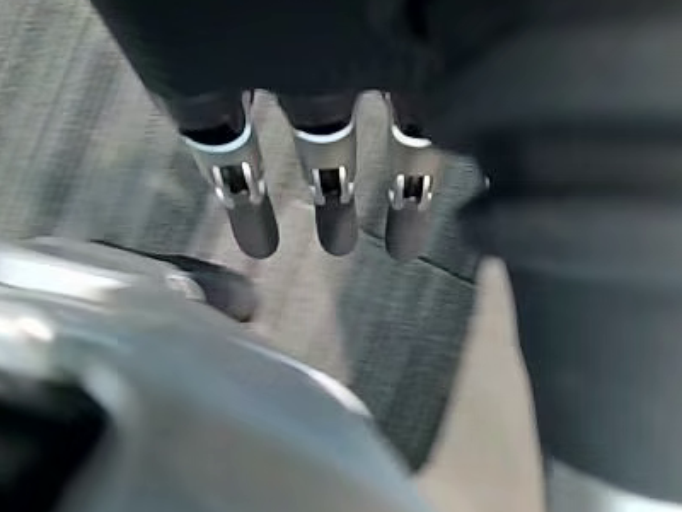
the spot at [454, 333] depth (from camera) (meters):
0.753
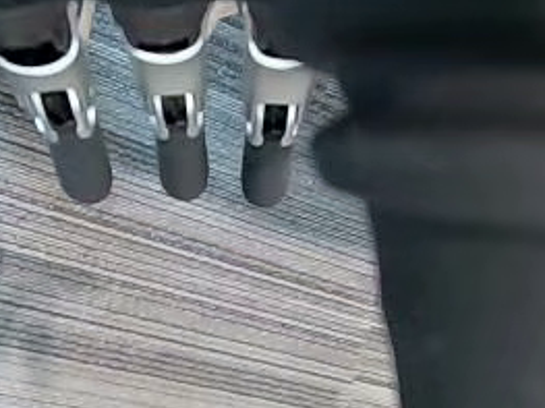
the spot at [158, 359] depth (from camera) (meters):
0.605
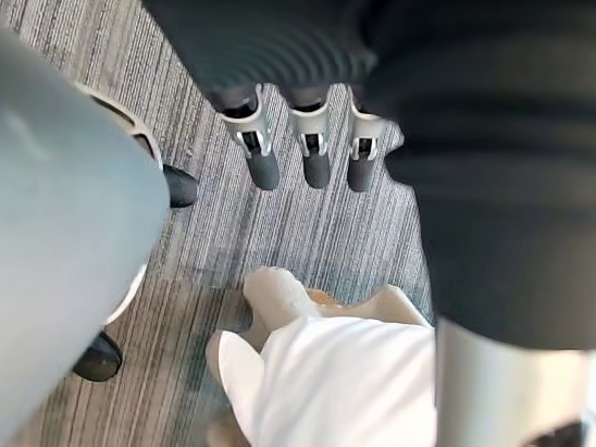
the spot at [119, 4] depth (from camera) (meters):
0.550
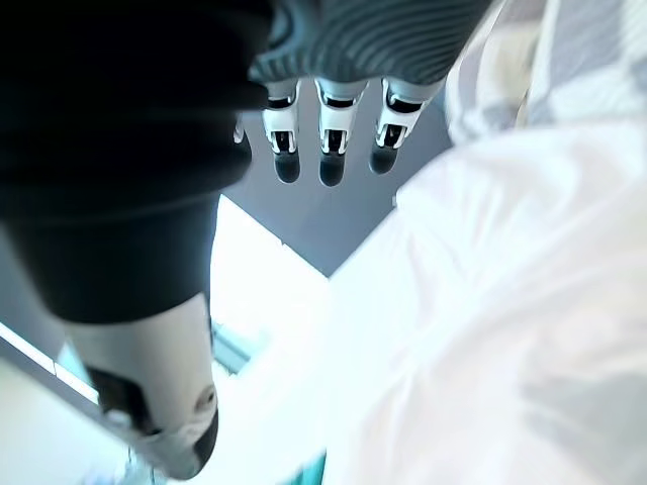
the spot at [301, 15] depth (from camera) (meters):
0.056
